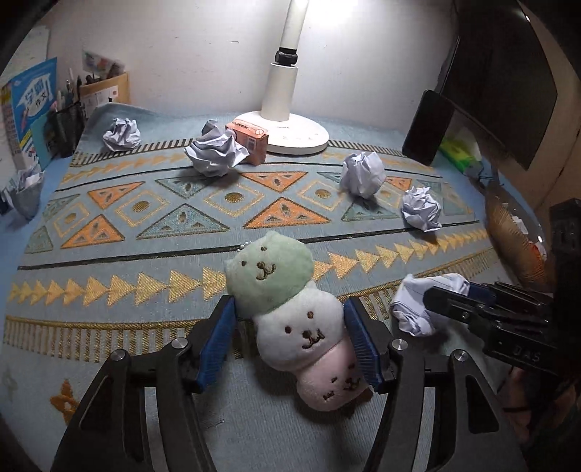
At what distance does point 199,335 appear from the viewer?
81 millimetres

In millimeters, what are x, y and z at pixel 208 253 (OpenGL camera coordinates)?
(-63, -9, -168)

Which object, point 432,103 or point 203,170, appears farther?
point 432,103

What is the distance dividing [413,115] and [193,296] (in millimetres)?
609

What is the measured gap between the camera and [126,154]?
0.241m

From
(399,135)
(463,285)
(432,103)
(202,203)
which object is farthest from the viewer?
(399,135)

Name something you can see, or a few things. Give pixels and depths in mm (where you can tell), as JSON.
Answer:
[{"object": "dark phone", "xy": [429, 127], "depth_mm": 340}, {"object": "pen holder", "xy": [65, 127]}, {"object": "patterned mat", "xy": [145, 232], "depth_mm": 168}, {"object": "small orange box", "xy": [251, 140], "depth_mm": 235}]

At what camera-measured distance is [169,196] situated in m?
0.200

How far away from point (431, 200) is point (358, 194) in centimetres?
9.3

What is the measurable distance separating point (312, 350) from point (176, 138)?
33.0 centimetres

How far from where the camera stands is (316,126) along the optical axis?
1.129 ft

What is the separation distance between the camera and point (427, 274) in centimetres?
19.5

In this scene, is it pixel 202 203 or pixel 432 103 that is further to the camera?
pixel 432 103

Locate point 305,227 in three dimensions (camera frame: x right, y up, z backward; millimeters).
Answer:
(16, 14, -205)

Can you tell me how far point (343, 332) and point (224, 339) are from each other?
6.0cm

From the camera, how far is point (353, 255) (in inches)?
7.66

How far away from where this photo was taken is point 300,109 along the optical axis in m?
0.389

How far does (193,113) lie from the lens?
13.26 inches
